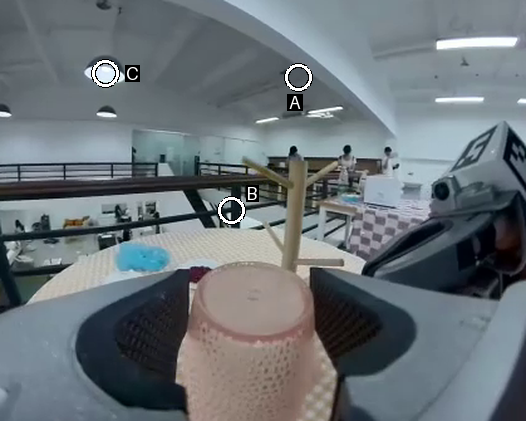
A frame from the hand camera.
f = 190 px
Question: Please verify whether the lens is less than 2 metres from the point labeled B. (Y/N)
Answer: Y.

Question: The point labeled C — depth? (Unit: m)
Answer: 1.47 metres.

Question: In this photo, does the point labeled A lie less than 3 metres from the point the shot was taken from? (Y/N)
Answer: N.

